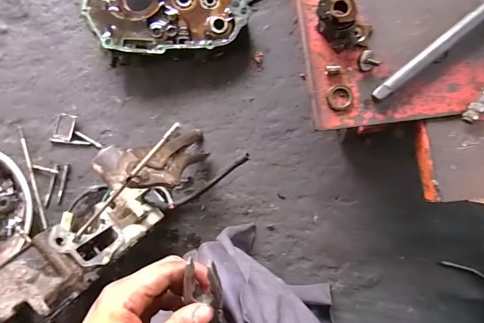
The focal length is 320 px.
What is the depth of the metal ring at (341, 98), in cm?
33.9
